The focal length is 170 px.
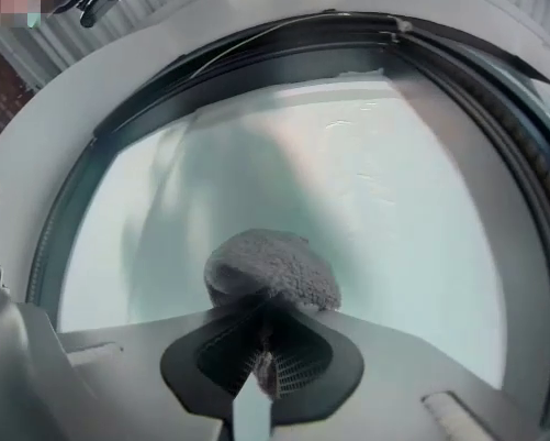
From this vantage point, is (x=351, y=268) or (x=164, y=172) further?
(x=164, y=172)

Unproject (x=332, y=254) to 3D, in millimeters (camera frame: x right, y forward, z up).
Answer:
(46, 129, -28)

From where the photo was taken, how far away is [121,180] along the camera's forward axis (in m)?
0.310

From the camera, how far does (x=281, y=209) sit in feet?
0.523

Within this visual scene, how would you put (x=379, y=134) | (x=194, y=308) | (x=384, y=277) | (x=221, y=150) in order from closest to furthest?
(x=384, y=277), (x=194, y=308), (x=379, y=134), (x=221, y=150)

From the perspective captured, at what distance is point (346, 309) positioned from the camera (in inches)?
4.29

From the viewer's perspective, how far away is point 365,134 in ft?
0.571

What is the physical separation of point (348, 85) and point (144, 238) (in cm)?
41.2

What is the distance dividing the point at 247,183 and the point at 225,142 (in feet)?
0.332

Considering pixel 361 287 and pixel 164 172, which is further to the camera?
pixel 164 172

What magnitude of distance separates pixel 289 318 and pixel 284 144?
18.9 cm

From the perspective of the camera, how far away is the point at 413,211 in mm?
124

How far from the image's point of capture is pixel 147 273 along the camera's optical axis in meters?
0.172

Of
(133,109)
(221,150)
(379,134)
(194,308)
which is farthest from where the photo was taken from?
(133,109)

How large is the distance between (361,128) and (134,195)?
38.9 centimetres

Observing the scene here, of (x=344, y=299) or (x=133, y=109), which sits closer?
(x=344, y=299)

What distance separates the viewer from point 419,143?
0.491 ft

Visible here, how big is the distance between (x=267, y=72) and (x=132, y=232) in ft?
1.214

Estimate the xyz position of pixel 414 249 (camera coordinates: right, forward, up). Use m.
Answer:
(0.114, 0.111, -0.023)

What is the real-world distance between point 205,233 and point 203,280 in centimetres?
5.0

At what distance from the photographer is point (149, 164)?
0.286 meters

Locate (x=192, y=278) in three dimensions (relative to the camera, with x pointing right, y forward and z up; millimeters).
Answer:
(-83, 153, -59)

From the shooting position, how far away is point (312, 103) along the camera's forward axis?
0.226 metres
